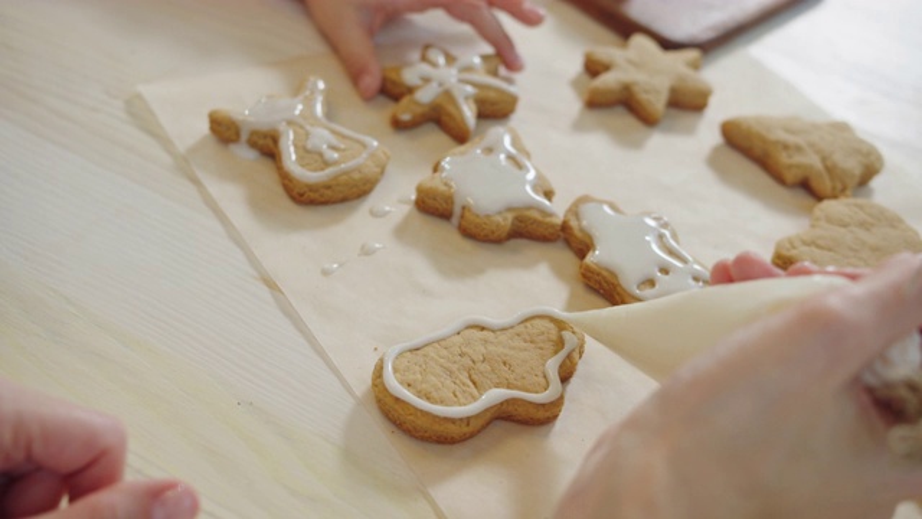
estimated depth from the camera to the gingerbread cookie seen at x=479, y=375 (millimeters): 524
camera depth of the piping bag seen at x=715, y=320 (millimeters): 454
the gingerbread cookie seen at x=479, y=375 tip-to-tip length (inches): 3.2
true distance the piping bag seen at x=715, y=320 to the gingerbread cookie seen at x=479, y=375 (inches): 4.2
